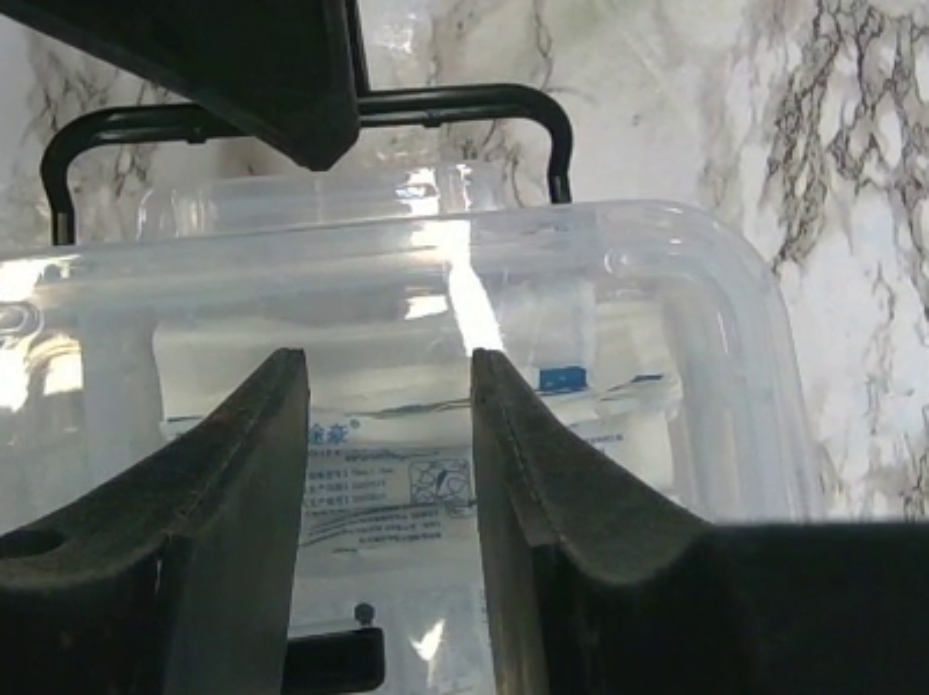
the lid at column 8, row 383 left-right relation to gripper:
left
the lid at column 8, row 383 range from camera:
150 mm
